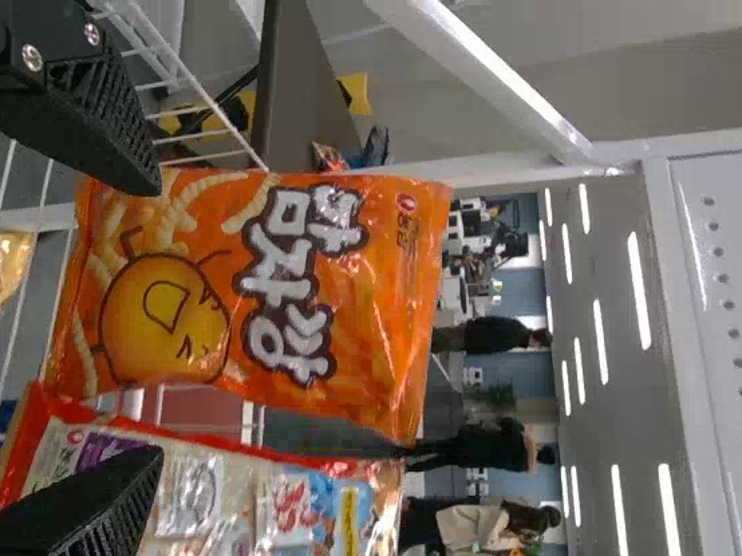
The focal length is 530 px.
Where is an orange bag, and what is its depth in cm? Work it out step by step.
Position in the image: (249, 296)
Endpoints: (69, 266), (434, 312)
Span in pixels = √((434 − 69)² + (312 − 266)²) = 368 px
Real span ≈ 21.1 cm
Depth = focal length × real span / span in pixels = 530 × 21.1 / 368 = 30.4 cm
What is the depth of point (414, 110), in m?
1.859
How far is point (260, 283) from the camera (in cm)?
28.4
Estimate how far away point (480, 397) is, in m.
6.403
